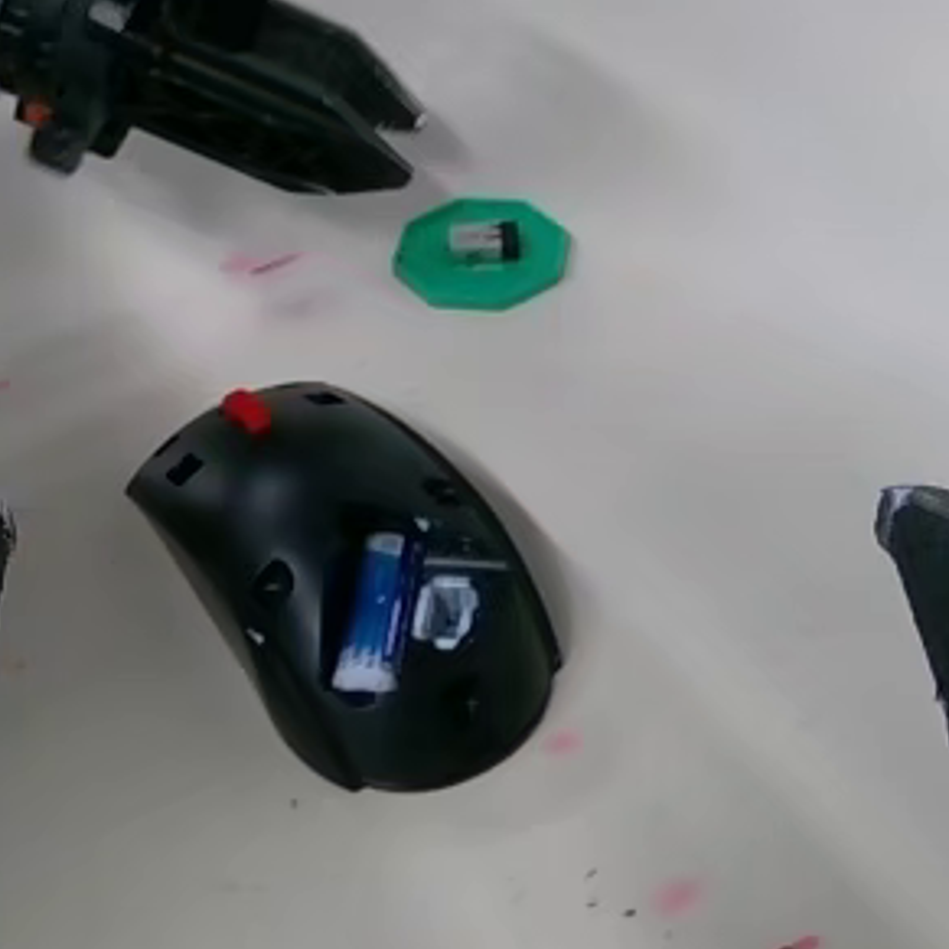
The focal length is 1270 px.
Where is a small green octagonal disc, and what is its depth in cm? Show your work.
Pixel: (448, 282)
Edges: (396, 252), (565, 252)
Size in the image = 565 - 396 = 169 px
Actual size ≈ 4.6 cm
Depth = focal length · actual size / size in the image = 1270 · 4.6 / 169 = 34.6 cm
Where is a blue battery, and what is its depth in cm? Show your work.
Pixel: (370, 657)
Edges: (362, 693), (392, 532)
Size in the image = √((392 - 362)² + (693 - 532)²) = 164 px
Actual size ≈ 3.3 cm
Depth = focal length · actual size / size in the image = 1270 · 3.3 / 164 = 25.6 cm
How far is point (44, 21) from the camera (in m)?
0.31
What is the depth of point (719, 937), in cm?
21.1
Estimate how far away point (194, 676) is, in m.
0.27
